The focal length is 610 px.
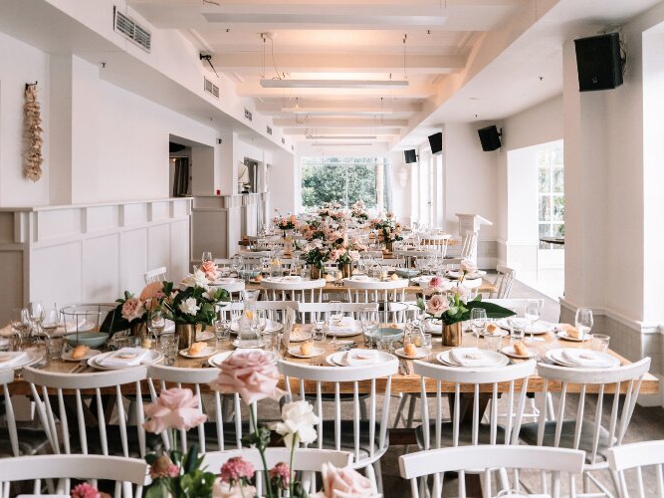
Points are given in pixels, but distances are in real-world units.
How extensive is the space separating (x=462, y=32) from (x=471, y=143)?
5.15 meters

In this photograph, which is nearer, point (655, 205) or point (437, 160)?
point (655, 205)

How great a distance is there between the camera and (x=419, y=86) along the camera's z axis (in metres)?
10.5

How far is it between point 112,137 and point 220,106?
7.93ft

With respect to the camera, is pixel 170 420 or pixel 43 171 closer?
pixel 170 420

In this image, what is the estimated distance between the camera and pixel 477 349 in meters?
2.93

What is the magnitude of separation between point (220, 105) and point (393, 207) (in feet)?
41.0

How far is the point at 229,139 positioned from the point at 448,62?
5.51 metres

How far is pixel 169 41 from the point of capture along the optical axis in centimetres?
658

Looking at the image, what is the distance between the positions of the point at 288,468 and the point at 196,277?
222 cm

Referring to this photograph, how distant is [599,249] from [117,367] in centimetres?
390

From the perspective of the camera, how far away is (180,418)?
93 cm

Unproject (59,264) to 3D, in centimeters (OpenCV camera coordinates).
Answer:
(-229, 13, 514)

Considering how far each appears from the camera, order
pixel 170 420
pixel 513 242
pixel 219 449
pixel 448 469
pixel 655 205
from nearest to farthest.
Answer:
pixel 170 420 → pixel 448 469 → pixel 219 449 → pixel 655 205 → pixel 513 242

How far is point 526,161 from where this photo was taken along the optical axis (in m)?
11.4

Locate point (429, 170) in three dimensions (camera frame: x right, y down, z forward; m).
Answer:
(2.73, -2.19, 17.23)

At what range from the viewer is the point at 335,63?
804cm

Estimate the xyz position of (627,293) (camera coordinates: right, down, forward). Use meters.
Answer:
(2.24, 0.34, 4.67)

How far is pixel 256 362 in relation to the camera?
101 centimetres

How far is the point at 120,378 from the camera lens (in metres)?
2.24

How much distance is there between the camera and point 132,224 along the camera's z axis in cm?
698

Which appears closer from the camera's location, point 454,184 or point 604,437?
point 604,437

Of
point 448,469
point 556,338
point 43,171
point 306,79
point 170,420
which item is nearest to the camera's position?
point 170,420
